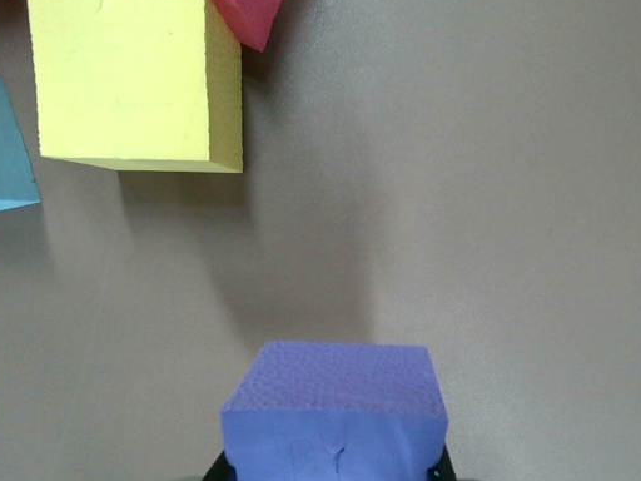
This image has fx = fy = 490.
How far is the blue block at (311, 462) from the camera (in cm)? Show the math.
Real size: about 5.4 cm
Opposite edges: (230, 462), (435, 462)
Size in the image = 435 - 230 = 205 px
Distance = focal length * real size / size in the image = 490 * 5.4 / 205 = 12.9 cm
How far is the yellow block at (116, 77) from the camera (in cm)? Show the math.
Real size: about 7.8 cm
Opposite edges: (35, 77), (239, 77)
Size in the image = 239 - 35 = 204 px
Distance = focal length * real size / size in the image = 490 * 7.8 / 204 = 18.7 cm
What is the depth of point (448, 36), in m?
0.233
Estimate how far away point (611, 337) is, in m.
0.260
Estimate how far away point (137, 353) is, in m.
0.252
